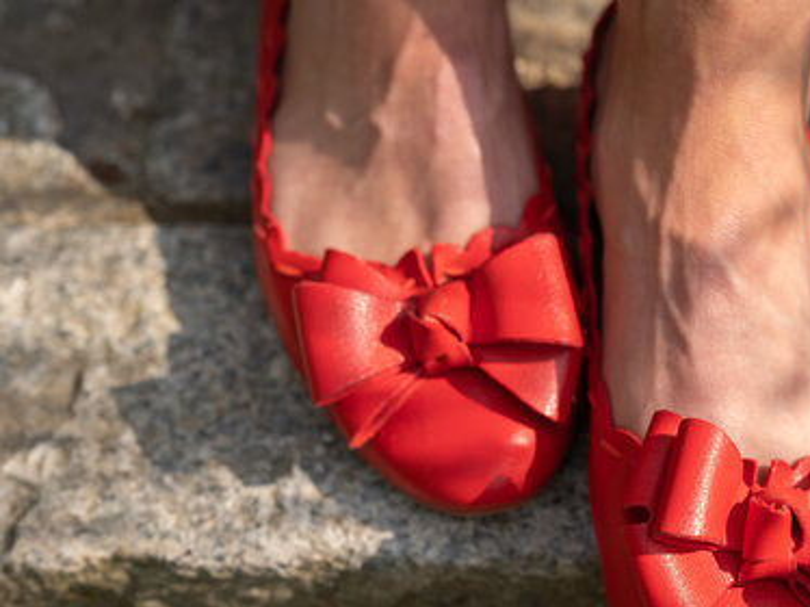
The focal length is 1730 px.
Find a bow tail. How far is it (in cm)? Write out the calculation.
Location: (676, 579)
Opposite edges: (626, 543), (713, 603)
Size in pixels = sqrt((713 - 626)^2 + (603 - 543)^2) = 106 px
Physical size: about 2.7 cm
Distance = focal length * physical size / size in pixels = 1730 * 2.7 / 106 = 44.1 cm
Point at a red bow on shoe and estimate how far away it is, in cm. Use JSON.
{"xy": [769, 536], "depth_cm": 43.5}
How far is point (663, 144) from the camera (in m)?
0.478
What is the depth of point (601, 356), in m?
0.489
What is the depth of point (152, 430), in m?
0.525
